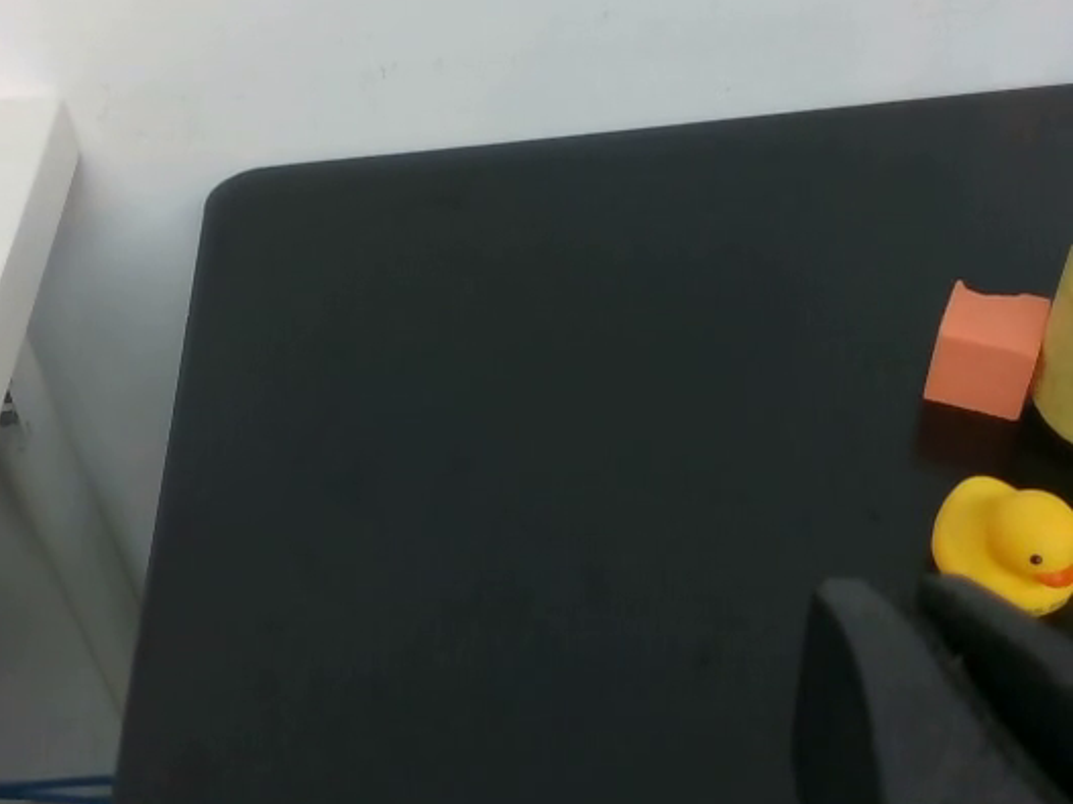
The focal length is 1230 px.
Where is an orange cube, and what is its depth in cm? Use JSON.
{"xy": [988, 336], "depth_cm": 51.6}
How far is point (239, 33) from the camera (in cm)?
71.7
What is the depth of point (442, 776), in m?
0.431
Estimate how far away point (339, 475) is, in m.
0.549
